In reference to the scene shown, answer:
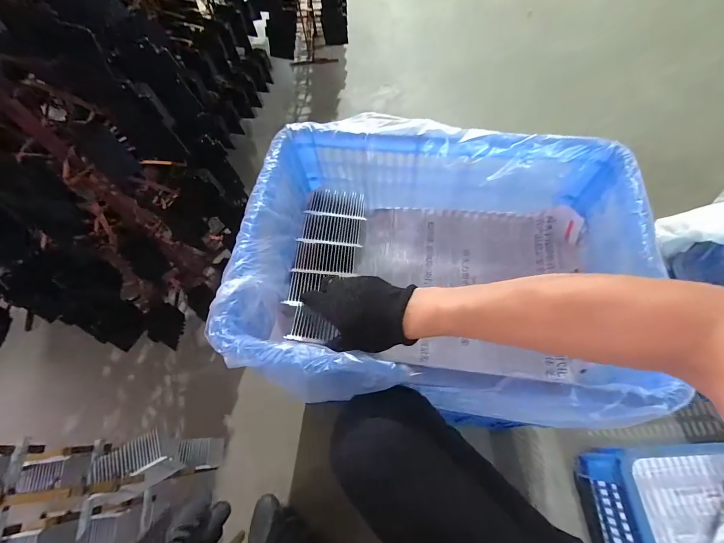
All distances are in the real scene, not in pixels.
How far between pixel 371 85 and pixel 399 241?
101.3 cm

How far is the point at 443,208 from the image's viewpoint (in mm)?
591

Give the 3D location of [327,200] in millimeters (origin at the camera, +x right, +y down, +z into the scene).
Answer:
(-59, -122, 586)

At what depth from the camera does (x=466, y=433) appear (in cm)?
76.1

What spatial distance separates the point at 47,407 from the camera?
86.1 centimetres

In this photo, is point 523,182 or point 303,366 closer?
point 303,366

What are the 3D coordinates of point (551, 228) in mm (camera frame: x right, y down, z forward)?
(321, -73, 576)

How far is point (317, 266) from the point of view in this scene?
21.18 inches

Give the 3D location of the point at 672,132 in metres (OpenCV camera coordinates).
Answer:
(1.135, -0.509, 1.246)

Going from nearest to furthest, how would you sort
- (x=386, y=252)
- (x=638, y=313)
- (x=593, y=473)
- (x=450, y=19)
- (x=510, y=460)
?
(x=638, y=313)
(x=386, y=252)
(x=593, y=473)
(x=510, y=460)
(x=450, y=19)

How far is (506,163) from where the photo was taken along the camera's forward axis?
47.3 cm

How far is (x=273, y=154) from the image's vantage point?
47.4 centimetres

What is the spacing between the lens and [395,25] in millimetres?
1522

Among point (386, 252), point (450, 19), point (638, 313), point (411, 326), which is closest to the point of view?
point (638, 313)

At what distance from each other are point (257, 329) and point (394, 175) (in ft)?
0.992

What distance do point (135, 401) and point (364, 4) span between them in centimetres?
176.0

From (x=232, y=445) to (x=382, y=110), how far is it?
1157 millimetres

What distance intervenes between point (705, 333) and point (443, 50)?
5.305 feet

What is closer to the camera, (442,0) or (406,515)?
(406,515)

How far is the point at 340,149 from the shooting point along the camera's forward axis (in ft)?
1.656

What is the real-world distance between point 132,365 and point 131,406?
0.096 m

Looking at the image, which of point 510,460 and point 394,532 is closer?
point 394,532

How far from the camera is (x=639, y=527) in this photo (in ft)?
1.831
